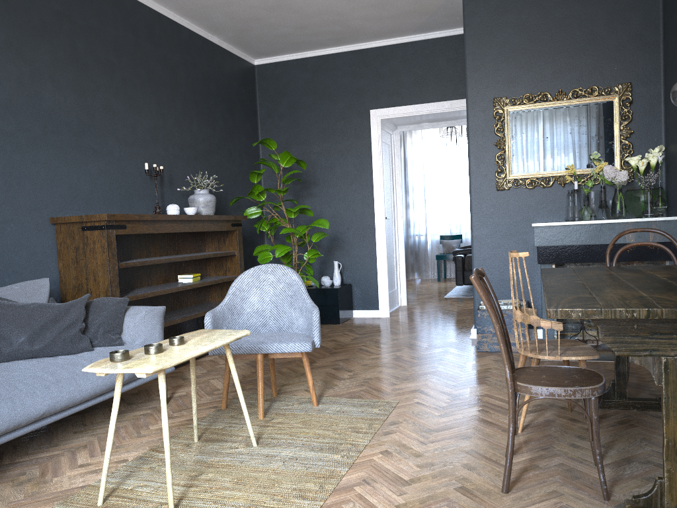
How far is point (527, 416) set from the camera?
2.99m

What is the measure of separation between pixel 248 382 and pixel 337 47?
409cm

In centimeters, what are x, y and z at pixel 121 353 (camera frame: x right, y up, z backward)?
(-81, -34, -219)

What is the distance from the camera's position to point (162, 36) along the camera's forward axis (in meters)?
5.10

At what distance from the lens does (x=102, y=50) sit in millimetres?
4383

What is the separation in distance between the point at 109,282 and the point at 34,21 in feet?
5.75

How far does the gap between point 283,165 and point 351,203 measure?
1222mm

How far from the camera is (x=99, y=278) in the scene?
3.79 meters

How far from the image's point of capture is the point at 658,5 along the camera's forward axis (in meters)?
4.49

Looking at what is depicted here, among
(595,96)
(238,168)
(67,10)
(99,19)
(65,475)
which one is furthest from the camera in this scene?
(238,168)

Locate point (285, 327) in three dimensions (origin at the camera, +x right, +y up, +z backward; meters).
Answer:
(-0.31, -0.38, -3.49)

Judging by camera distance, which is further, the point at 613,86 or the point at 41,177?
the point at 613,86

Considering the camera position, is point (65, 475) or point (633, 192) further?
point (633, 192)

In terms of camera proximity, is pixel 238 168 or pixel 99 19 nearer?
pixel 99 19

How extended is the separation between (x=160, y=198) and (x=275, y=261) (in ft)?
6.92

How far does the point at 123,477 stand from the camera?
2.46 meters

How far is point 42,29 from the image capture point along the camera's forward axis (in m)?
3.85

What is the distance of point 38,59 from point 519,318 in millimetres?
3383

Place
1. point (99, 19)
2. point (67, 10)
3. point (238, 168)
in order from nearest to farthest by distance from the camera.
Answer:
point (67, 10)
point (99, 19)
point (238, 168)

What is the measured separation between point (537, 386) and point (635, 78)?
3.49m

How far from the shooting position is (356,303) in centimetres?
662

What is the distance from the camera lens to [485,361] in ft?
13.8

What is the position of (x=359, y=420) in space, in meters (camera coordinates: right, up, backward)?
(0.11, -0.81, -3.04)
